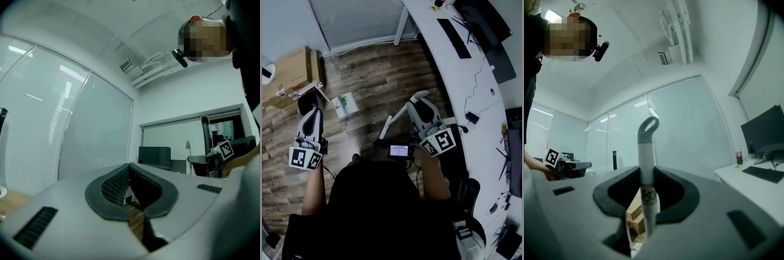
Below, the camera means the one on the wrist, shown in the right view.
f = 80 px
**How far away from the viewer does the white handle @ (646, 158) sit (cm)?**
9.8 centimetres

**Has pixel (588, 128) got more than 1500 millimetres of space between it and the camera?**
yes

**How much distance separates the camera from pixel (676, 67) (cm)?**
135.3 centimetres

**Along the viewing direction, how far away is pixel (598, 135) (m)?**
1.748 metres

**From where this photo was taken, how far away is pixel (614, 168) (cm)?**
110.9 centimetres

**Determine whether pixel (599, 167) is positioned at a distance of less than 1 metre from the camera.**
no

